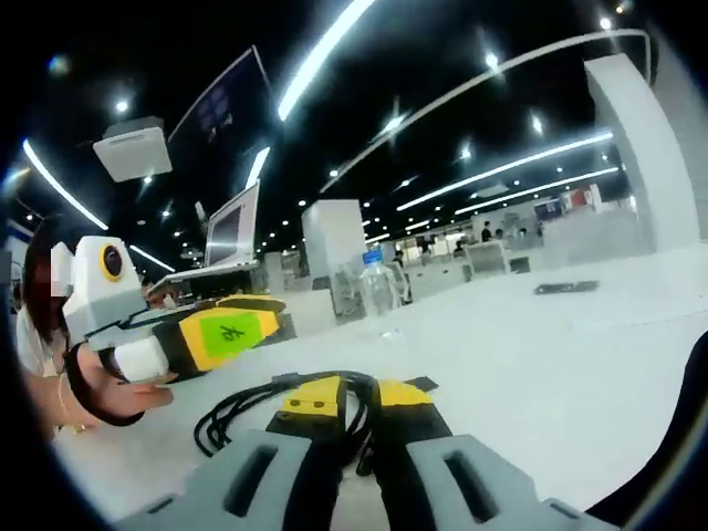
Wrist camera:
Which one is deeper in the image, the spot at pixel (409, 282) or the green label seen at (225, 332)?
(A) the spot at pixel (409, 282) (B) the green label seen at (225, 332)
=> A
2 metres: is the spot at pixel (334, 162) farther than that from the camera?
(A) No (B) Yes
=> B
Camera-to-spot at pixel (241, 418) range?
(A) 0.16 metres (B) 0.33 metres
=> A
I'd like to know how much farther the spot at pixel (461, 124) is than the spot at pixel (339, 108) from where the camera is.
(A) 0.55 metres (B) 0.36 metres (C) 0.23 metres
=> A
